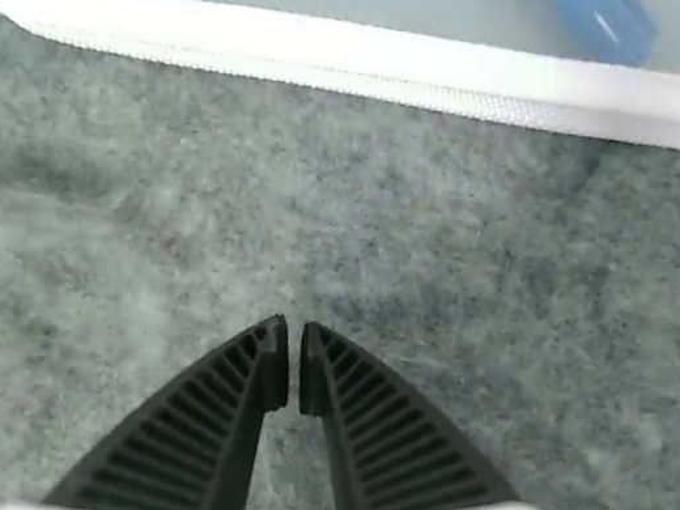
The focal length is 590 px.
Is pixel (262, 85) in front of pixel (314, 392), as seen from the camera? Yes or no?
no
How far does the camera sit from pixel (619, 443), in cm?
14.9 centimetres
Need depth of pixel (649, 462) from the camera. (in cm)
14.8 centimetres
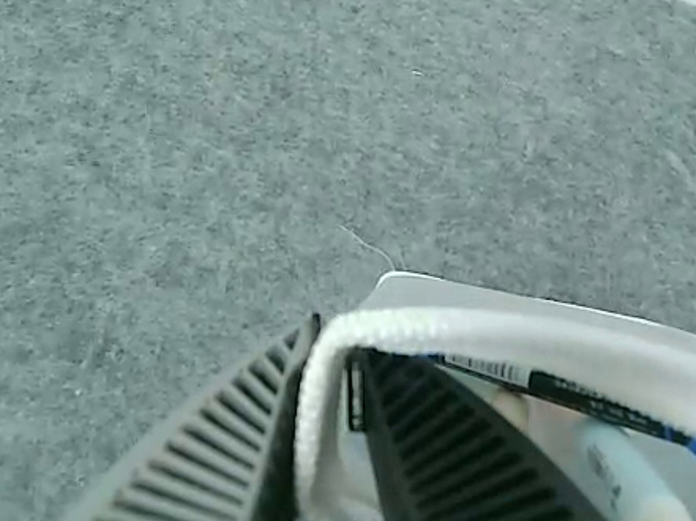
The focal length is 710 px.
Is pixel (319, 41) in front of pixel (193, 299), as seen from the camera? Yes or no?
no
How far does the camera sit from pixel (194, 439), in cm?
10.3 centimetres
Need depth of pixel (516, 250) from the camera. (in cm)
31.8 centimetres
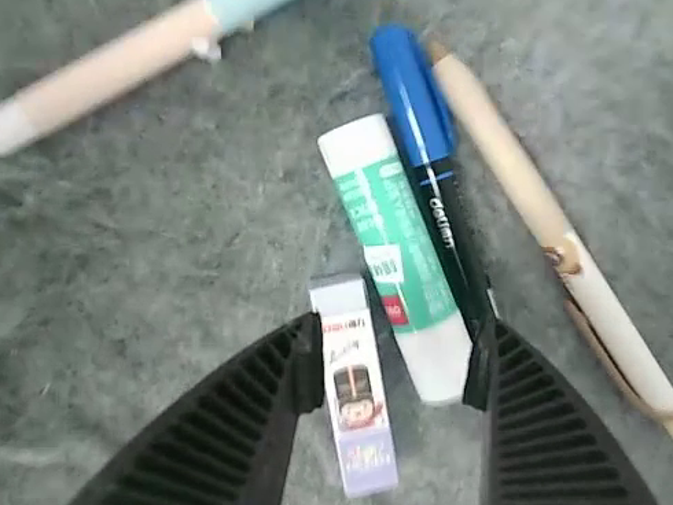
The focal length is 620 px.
How far does the camera sit from pixel (305, 271), in cm?
19.6 centimetres
Need depth of pixel (116, 125) from the camera. (in cm)
19.4 centimetres
